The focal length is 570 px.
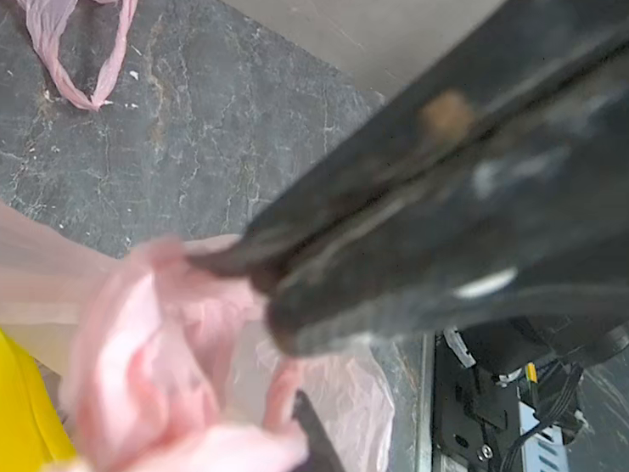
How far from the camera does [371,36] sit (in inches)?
27.92

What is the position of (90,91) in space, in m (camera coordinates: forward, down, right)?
(0.468, -0.119, -0.198)

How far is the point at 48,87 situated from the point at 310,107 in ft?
0.908

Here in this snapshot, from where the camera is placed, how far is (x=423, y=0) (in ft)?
2.182

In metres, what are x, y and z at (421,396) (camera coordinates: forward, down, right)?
(0.500, 0.110, 0.078)

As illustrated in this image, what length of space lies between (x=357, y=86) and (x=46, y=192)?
398 millimetres

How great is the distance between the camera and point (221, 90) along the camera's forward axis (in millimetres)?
556

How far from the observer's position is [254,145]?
0.538 meters

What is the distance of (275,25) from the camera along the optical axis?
0.718m

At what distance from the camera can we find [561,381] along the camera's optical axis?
21.70 inches

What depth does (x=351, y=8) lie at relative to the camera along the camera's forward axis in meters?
0.687

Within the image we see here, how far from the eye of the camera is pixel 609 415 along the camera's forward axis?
0.594 metres

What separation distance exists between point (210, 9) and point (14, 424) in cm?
48.9

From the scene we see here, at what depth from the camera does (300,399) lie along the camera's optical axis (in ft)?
0.321

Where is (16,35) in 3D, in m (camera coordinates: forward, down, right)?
(0.455, -0.167, -0.267)
